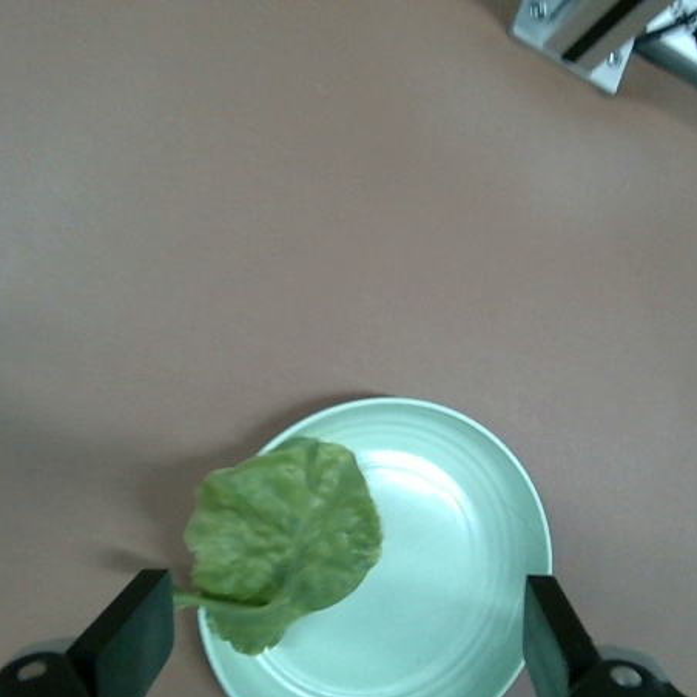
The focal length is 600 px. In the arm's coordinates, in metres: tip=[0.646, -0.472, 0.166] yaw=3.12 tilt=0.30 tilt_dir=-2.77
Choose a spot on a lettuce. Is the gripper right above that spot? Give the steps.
Lettuce: at (284, 532)
Spot straight below the gripper: (291, 509)
Gap right in the image: about -0.003 m
Gap up in the image: about -0.012 m
Image right, in the arm's axes = (cos(yaw), sin(yaw)) = (cos(3.12), sin(3.12)) = (-1.000, 0.022)
Image up, in the arm's axes = (-sin(yaw), cos(yaw)) = (-0.022, -1.000)
Move = gap right * image right + gap up * image up = -0.003 * (-1.000, 0.022) + (-0.012) * (-0.022, -1.000) = (0.003, 0.012) m
New position = tip + move = (0.646, -0.472) + (0.003, 0.012) = (0.649, -0.460) m
Distance to move = sqrt(0.003^2 + 0.012^2) = 0.012 m
Lined up (within 0.02 m)? 0.012 < 0.02, so yes
